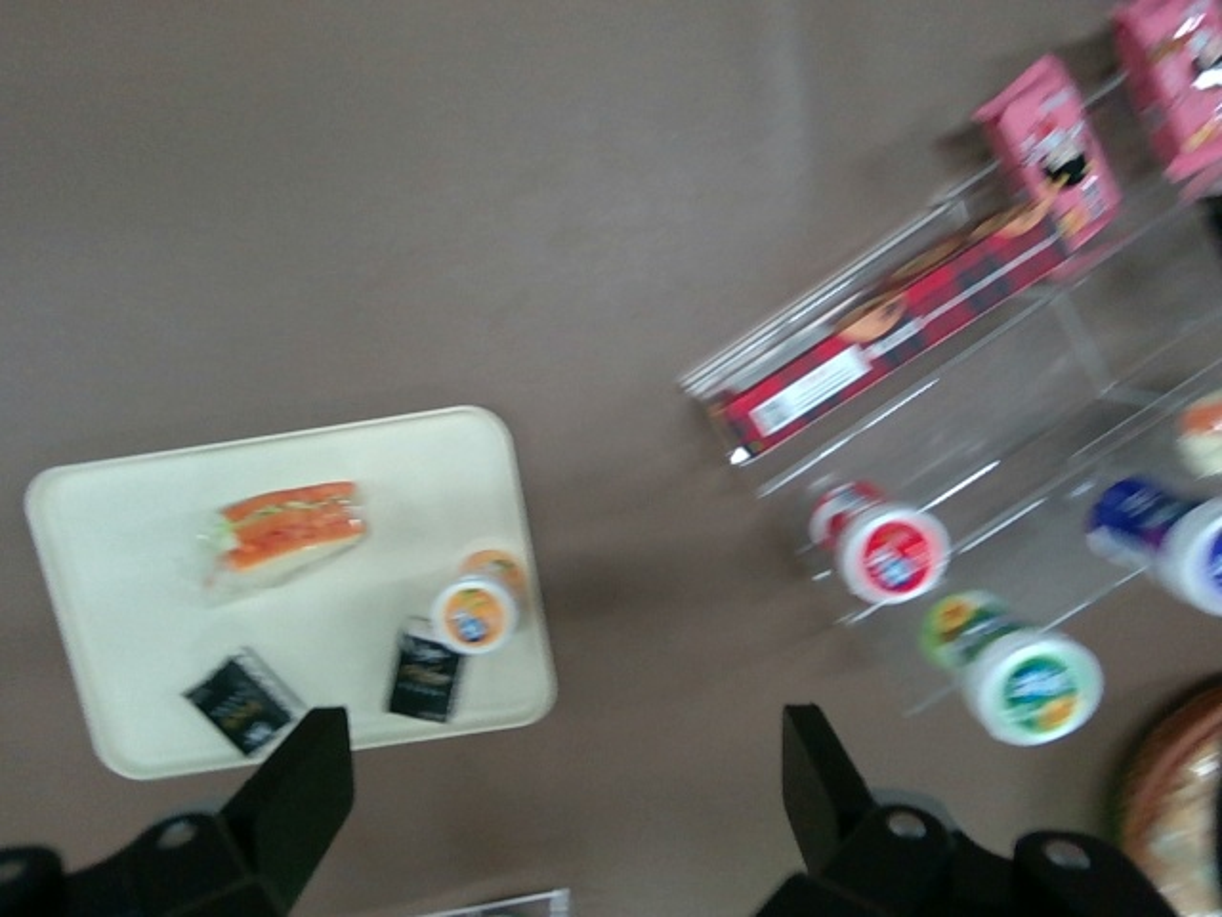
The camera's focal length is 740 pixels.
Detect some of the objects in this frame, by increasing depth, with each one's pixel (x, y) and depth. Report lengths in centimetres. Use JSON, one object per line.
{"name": "pink snack bag", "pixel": [1039, 132], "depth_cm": 47.4}
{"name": "wrapped sandwich", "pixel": [266, 539], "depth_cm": 49.8}
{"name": "small orange-lidded bottle", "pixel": [476, 614], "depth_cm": 50.9}
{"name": "black packet", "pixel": [426, 673], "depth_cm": 57.2}
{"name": "clear plastic organizer", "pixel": [1009, 426], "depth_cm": 57.4}
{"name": "brown wicker basket", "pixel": [1167, 791], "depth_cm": 57.7}
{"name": "white tray", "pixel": [115, 541], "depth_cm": 58.0}
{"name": "black packet", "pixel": [241, 698], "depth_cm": 58.3}

